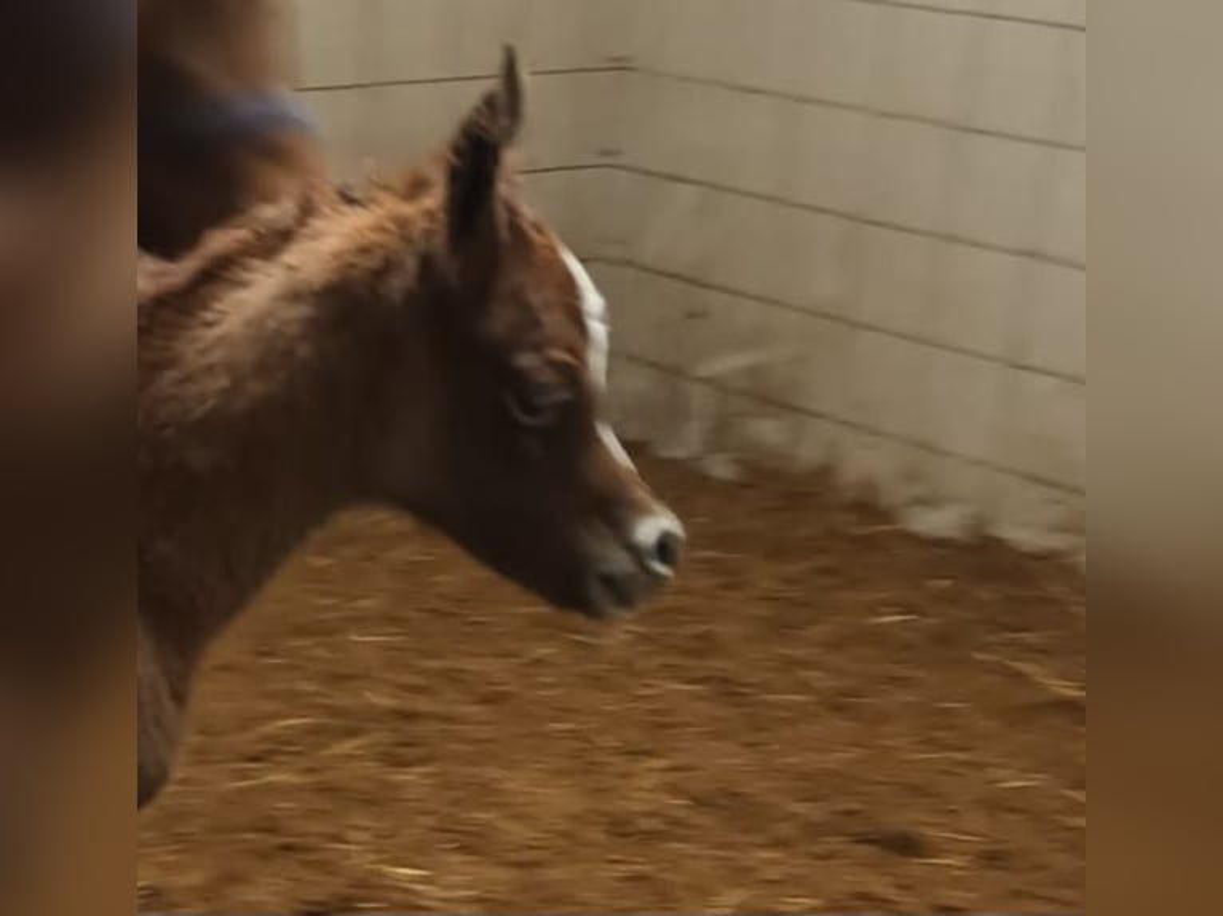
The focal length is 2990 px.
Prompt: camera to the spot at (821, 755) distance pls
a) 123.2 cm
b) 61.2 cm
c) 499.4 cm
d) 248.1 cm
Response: d)

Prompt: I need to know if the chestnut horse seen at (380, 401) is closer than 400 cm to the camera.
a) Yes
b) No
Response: a)

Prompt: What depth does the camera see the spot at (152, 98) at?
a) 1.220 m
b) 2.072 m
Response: b)

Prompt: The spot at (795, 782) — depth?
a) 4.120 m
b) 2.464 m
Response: b)

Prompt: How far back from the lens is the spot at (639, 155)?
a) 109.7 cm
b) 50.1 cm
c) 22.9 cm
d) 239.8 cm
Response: d)

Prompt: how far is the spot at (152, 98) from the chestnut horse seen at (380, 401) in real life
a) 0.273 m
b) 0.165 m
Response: a)

